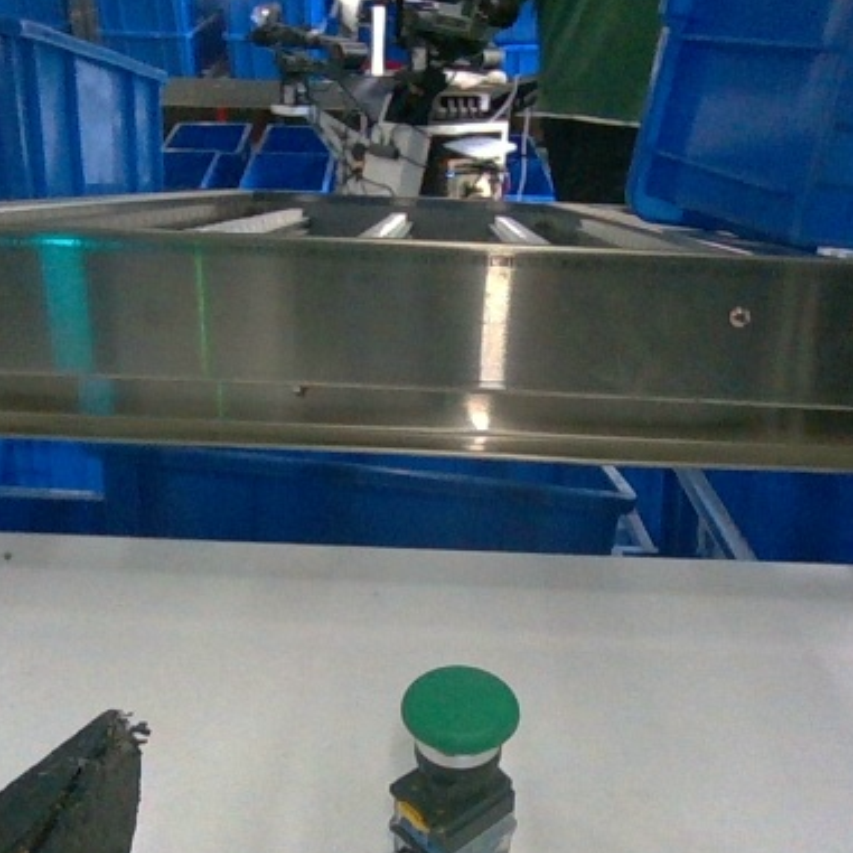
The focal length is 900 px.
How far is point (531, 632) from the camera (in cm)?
44.9
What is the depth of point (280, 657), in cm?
42.7
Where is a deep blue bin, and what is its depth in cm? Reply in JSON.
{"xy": [343, 500], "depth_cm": 78.5}
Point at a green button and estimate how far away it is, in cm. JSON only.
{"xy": [462, 713], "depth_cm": 28.7}
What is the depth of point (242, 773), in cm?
36.4
